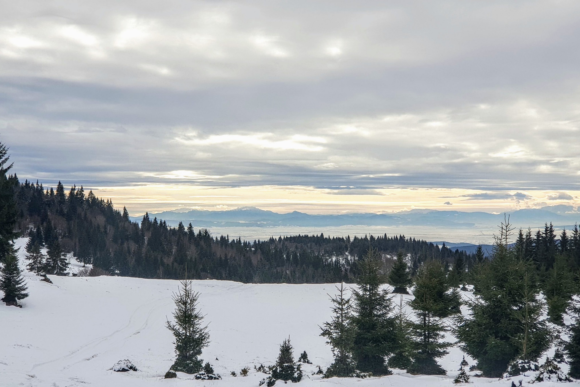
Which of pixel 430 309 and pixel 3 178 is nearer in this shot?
pixel 430 309

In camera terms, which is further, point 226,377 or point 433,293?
point 433,293

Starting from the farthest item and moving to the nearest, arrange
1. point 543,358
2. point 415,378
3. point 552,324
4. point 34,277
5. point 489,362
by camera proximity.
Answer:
point 34,277 > point 552,324 > point 543,358 > point 489,362 > point 415,378

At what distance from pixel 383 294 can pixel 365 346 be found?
2807 millimetres

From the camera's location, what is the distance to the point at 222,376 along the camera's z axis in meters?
18.7

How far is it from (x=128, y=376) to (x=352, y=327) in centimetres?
1115

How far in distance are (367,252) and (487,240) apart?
9449mm

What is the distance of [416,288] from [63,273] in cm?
7517

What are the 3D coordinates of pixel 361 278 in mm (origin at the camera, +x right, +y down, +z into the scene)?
(3828, 4592, 19234)

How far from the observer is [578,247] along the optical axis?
60719 millimetres

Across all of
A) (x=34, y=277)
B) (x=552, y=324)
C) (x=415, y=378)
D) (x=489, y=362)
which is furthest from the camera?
(x=34, y=277)

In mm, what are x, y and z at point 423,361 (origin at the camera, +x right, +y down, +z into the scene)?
(7389, 9280, 19719)

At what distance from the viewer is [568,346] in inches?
601

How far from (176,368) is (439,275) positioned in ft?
73.2

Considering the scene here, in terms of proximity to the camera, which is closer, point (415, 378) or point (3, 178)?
point (415, 378)

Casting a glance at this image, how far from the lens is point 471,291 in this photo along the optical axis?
4969cm

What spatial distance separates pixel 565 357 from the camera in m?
20.6

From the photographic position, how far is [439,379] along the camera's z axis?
615 inches

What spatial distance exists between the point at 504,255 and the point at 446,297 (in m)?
8.94

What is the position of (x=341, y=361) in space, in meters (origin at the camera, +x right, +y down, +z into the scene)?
(2.57, 8.40, 17.81)

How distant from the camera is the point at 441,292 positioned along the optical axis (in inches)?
1069

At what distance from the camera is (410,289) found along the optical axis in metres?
50.9

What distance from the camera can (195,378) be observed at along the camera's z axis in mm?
16797
